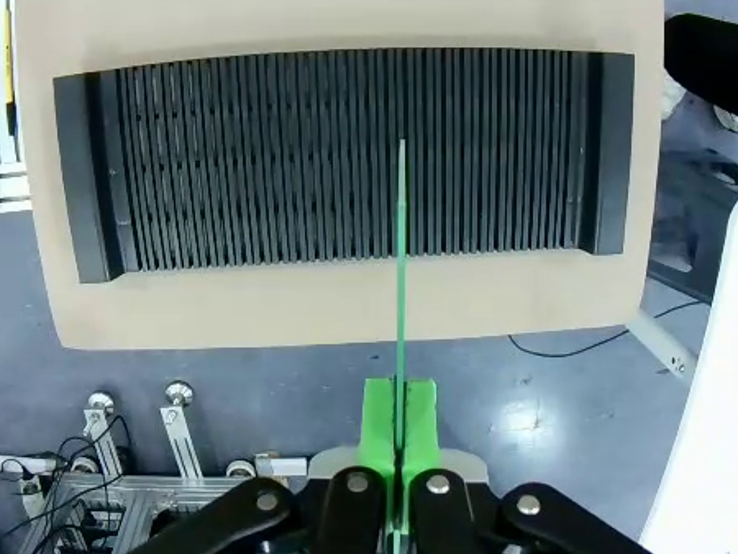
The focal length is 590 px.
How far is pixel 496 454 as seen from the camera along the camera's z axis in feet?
5.736

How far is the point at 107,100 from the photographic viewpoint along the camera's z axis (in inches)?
17.35

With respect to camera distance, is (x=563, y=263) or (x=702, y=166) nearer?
(x=563, y=263)

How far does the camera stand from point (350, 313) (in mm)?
548

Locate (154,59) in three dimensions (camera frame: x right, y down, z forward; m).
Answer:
(-0.185, -0.185, 0.456)

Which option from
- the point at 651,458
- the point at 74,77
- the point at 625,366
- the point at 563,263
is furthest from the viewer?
the point at 651,458

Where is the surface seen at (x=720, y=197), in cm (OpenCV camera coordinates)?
(74.5, -16.4, 107.9)

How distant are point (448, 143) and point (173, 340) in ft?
1.041

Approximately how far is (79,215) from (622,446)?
1.843m

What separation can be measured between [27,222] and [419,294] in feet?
4.272

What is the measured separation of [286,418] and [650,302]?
3.582ft

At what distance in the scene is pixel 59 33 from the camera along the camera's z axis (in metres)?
0.438

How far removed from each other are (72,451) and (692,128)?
2070 mm

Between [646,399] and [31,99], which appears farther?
[646,399]

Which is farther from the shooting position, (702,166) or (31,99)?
(702,166)

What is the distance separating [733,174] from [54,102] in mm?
1518

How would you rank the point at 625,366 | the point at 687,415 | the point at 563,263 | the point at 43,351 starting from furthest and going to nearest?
the point at 625,366 → the point at 43,351 → the point at 687,415 → the point at 563,263

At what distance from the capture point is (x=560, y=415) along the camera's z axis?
171.6 cm

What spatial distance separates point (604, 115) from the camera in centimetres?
45.3

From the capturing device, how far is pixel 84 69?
452 millimetres

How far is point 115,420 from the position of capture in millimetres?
1600

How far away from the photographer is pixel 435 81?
0.457 meters

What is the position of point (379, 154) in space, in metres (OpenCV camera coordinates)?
(0.009, -0.101, 0.477)
